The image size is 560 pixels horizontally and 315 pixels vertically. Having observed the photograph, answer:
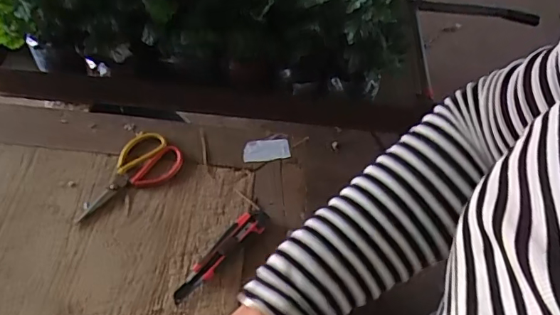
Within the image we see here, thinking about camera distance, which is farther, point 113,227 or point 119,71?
point 119,71

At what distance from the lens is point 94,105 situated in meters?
1.30

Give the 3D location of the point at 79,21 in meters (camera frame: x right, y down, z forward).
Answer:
(-0.421, -0.285, 1.033)

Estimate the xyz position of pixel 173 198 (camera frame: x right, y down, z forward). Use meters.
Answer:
(-0.170, 0.065, 0.792)

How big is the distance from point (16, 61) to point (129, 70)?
285 mm

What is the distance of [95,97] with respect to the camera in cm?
127.0

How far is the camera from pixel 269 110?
1.13m

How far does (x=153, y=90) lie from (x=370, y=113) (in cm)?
54.8

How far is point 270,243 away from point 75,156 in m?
0.36

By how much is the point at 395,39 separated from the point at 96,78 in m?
0.70

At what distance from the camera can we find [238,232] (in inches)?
29.99

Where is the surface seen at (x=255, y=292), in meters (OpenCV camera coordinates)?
(-0.018, 0.097, 0.352)

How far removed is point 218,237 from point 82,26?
0.58 m

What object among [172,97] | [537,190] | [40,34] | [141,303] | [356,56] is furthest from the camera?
[172,97]

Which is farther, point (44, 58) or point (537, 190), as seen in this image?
point (44, 58)

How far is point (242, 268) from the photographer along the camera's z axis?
0.73 m

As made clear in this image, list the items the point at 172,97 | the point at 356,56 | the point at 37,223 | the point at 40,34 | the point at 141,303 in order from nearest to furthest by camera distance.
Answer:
the point at 141,303, the point at 37,223, the point at 356,56, the point at 40,34, the point at 172,97

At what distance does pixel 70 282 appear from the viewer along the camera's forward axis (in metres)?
0.71

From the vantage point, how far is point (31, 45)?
3.730ft

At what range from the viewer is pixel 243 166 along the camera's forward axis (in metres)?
0.85

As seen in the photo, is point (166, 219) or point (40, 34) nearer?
point (166, 219)

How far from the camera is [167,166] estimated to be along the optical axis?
32.12 inches

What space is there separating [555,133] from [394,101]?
104.0 centimetres
